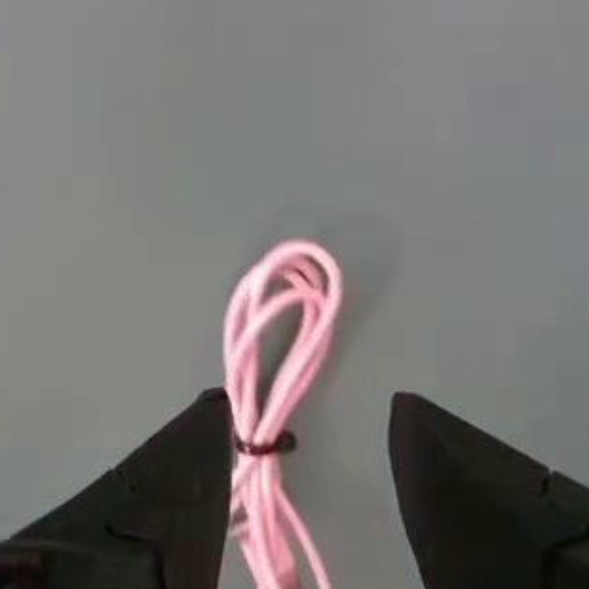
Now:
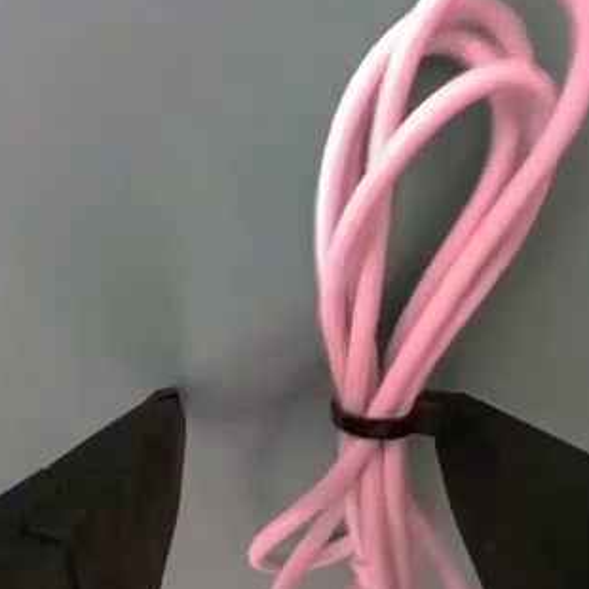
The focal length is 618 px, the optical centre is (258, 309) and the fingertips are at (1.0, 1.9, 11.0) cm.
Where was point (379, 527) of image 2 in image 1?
[265, 507]
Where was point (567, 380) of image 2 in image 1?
[362, 425]
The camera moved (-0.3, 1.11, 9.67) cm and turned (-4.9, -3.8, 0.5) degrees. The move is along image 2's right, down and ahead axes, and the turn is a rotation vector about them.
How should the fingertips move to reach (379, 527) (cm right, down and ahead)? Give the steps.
In image 1: (265, 507)
Lens distortion: small
Without the rotation = (265, 507) rotated by (4.9, 3.8, -0.5) degrees = (307, 450)
Disparity in y = 450 - 527 = -77 px
Pixels from centre = 450 - 309 = 141 px
Depth = (focal length * move down - pixels from centre * move ahead) / disparity = (618 * 1.11 - 141 * 9.67) / (-77) = (685.98 - 1363.47) / (-77) = -677.49 / (-77) = 8.8 cm
Right of the camera = (x - centre x) * depth / focal length = (379 - 258) * 8.8 / 618 = 1.7 cm
Down from the camera = (y - centre y) * depth / focal length = (527 - 309) * 8.8 / 618 = 3.1 cm
From the fingertips = (right, down, depth) - fingertips = (1.7, 3.1, 8.8) - (1.0, 1.9, 11.0) = (0.7, 1.2, -2.2) cm
Between the fingers? yes
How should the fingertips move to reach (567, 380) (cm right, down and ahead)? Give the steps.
In image 1: (362, 425)
Lens distortion: small
Without the rotation = (362, 425) rotated by (4.9, 3.8, -0.5) degrees = (404, 371)
Disparity in x = 404 - 567 = -163 px
Pixels from centre = 404 - 258 = 146 px
Depth = (focal length * move right - pixels from centre * move ahead) / disparity = (618 * (-0.3) - 146 * 9.67) / (-163) = (-185.4 - 1411.82) / (-163) = -1597.22 / (-163) = 9.8 cm
Right of the camera = (x - centre x) * depth / focal length = (567 - 258) * 9.8 / 618 = 4.9 cm
Down from the camera = (y - centre y) * depth / focal length = (380 - 309) * 9.8 / 618 = 1.1 cm
From the fingertips = (right, down, depth) - fingertips = (4.9, 1.1, 9.8) - (1.0, 1.9, 11.0) = (3.9, -0.8, -1.2) cm
Between the fingers? maybe
